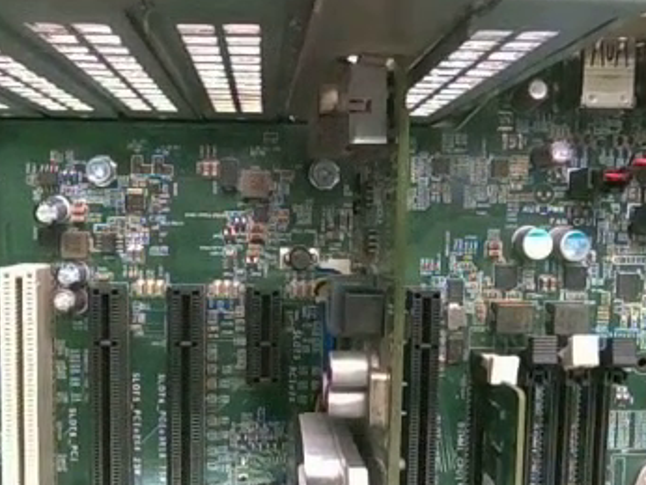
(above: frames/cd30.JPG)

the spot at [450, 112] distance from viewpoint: 18.3 cm
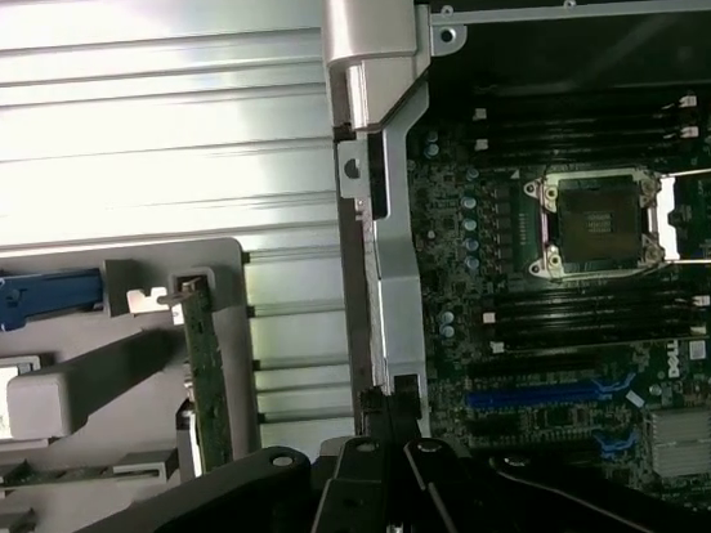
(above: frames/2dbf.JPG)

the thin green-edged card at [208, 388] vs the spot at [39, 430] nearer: The spot at [39, 430]
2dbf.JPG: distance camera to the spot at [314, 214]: 36.9 cm
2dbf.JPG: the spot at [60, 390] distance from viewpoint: 22.7 cm
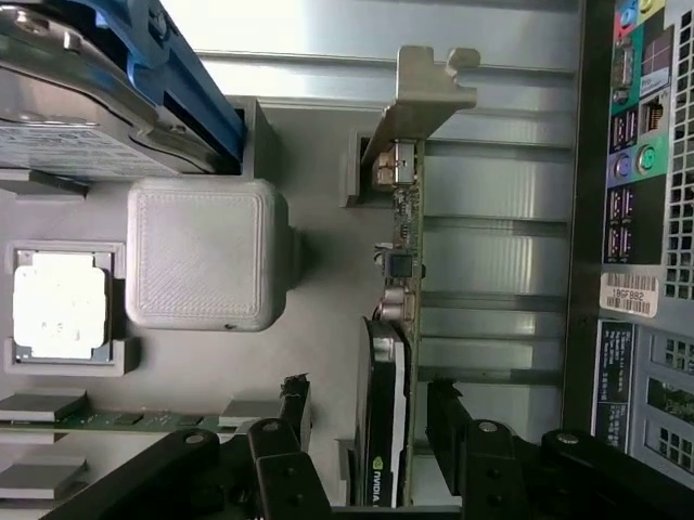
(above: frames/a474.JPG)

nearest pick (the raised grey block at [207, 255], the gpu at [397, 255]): The raised grey block
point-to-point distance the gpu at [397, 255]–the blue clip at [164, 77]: 8.7 cm
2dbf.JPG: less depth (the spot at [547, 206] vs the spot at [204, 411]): The spot at [204, 411]
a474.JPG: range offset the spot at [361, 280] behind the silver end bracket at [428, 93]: 12.2 cm
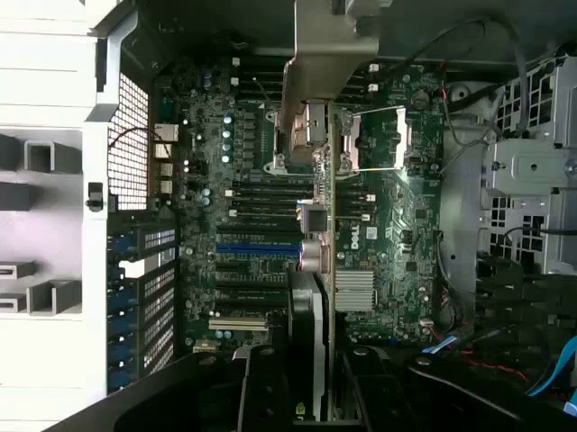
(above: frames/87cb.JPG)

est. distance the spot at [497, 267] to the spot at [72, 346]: 46.4 cm
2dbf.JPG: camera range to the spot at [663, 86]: 34.4 cm
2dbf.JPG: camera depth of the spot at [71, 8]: 35.9 cm
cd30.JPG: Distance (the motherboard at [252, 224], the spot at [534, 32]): 10.5 cm
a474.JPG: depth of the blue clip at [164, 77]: 10.0 cm
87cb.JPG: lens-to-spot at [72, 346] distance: 40.8 cm
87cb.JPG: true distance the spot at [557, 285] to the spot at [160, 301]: 36.6 cm
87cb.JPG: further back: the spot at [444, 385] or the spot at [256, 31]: The spot at [256, 31]
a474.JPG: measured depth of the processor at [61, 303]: 20.0 cm
